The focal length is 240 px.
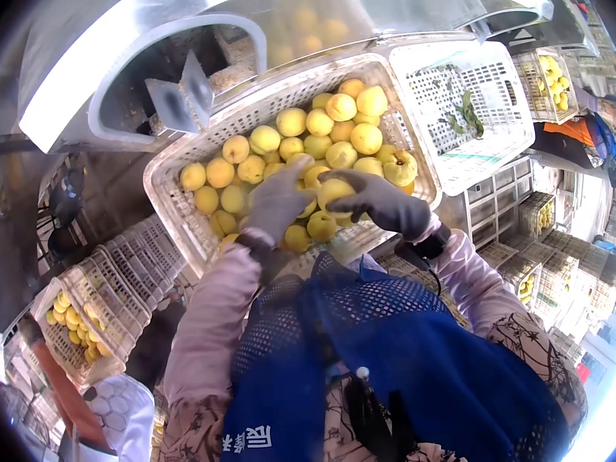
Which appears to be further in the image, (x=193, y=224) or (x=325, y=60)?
(x=193, y=224)

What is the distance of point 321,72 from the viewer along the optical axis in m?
0.362

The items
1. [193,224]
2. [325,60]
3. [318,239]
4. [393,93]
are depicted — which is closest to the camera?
[325,60]

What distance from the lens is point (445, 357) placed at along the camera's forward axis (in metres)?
0.156

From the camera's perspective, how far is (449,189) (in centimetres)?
45.6

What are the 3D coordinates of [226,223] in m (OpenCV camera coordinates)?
(-0.204, -0.019, 0.565)

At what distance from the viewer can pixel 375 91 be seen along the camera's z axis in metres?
0.413

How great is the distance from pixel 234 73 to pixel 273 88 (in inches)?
3.50

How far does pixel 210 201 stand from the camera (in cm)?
54.7

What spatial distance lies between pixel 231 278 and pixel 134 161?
4.613 ft

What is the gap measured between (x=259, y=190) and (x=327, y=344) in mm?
287

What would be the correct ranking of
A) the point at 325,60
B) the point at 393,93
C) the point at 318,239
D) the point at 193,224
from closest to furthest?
the point at 325,60, the point at 393,93, the point at 193,224, the point at 318,239

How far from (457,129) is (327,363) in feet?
2.895

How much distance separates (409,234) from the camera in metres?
0.338

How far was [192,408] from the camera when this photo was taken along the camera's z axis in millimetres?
164

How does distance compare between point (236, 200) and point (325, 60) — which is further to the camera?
point (236, 200)

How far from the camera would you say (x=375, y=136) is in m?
0.465

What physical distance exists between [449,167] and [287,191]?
0.521 metres

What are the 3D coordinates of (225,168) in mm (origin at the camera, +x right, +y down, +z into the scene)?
(-195, -147, 521)

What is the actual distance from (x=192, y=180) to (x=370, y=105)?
42.7 cm

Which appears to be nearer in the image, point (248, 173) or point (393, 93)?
point (393, 93)

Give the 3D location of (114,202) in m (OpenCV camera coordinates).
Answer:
(-1.019, -0.158, 0.928)

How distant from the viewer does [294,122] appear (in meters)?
0.506
